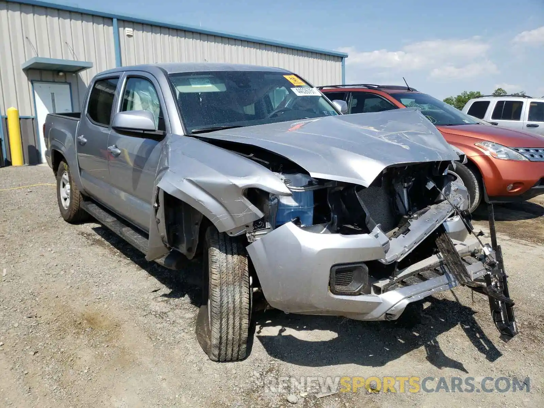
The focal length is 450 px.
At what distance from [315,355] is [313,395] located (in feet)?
1.34

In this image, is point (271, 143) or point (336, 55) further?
point (336, 55)

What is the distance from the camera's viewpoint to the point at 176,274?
428 centimetres

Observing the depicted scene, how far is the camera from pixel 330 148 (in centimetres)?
260

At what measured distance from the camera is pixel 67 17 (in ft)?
41.4

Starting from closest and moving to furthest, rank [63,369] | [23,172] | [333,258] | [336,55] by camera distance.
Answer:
1. [333,258]
2. [63,369]
3. [23,172]
4. [336,55]

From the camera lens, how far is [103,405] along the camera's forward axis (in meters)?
2.48

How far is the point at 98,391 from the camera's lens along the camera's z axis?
8.53 feet

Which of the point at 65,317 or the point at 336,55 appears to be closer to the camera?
the point at 65,317

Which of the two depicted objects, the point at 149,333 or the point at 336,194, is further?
the point at 149,333

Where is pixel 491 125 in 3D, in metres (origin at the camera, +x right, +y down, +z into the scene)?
(3.27, -1.17, 6.70)

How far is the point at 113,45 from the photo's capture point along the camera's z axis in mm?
13609

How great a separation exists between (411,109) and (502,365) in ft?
6.38

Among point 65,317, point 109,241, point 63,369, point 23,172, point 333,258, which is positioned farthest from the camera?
point 23,172

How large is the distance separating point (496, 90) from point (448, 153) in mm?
24014

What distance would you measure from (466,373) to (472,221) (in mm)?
3500

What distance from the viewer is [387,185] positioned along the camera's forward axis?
3.06 metres

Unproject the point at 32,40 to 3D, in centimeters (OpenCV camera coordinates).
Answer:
(-645, -441, 1209)

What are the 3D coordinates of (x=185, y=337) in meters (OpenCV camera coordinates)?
(-0.61, 0.94, 3.16)

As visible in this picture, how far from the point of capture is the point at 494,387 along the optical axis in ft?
8.63

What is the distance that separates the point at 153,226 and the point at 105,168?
1.48 meters

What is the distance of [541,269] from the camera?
14.4 feet

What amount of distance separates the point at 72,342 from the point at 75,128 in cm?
285
